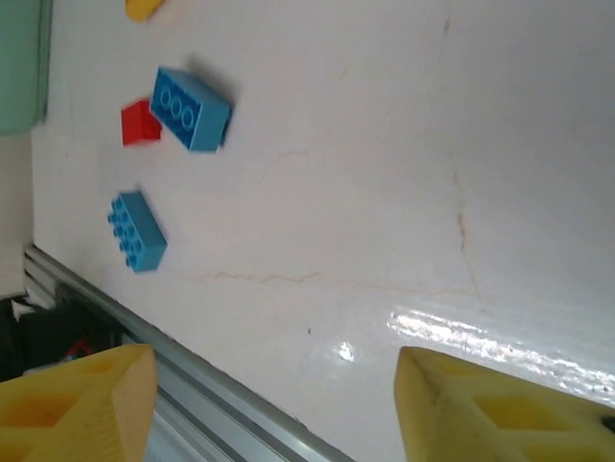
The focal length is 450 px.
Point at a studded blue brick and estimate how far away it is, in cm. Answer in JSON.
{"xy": [184, 104], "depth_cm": 27.5}
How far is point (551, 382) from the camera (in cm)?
14.4
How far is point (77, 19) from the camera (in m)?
0.484
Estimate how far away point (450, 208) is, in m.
0.168
